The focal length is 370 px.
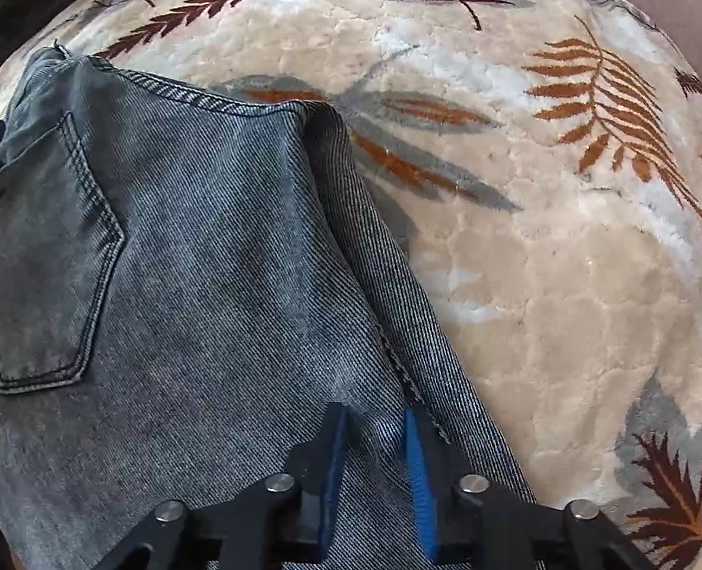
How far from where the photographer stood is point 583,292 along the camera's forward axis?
10.0 centimetres

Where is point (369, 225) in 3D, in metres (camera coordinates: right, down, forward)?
(0.007, -0.021, 0.128)

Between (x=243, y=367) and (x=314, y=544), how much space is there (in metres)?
0.07

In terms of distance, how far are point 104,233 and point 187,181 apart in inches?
1.94

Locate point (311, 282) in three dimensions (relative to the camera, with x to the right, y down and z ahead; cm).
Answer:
(-1.3, -0.1, 12.2)

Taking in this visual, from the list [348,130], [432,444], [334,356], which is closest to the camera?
[432,444]

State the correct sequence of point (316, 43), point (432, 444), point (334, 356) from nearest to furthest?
point (432, 444) < point (334, 356) < point (316, 43)

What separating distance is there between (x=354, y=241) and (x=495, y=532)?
0.330 feet

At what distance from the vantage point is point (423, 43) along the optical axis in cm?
15.6

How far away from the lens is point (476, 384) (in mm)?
103

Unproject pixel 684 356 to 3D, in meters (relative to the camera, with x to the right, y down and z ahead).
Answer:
(0.113, 0.021, 0.084)

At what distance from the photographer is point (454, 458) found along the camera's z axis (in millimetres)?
83

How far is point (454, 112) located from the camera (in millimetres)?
139

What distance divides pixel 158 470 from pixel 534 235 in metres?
0.16

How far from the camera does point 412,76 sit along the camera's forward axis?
0.15 metres

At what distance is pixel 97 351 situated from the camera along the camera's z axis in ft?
0.41

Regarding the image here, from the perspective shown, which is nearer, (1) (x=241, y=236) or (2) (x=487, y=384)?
(2) (x=487, y=384)

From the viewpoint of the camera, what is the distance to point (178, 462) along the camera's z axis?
109mm

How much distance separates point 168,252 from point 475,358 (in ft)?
0.40

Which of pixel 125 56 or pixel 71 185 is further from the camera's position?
pixel 125 56

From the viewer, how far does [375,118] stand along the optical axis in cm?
13.9

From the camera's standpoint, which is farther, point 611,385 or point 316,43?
point 316,43

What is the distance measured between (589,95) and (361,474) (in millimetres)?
200
